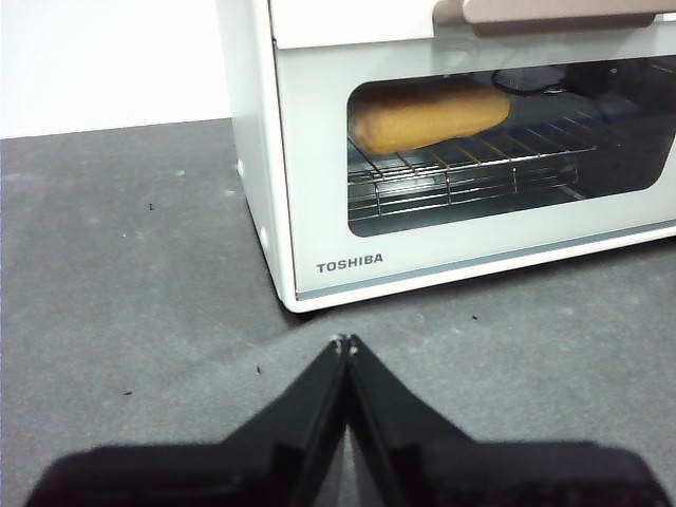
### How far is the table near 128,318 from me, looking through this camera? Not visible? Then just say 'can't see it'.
It's about 0.326 m away.

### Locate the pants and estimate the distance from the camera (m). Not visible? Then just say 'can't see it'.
can't see it

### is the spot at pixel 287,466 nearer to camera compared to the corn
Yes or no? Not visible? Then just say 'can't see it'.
Yes

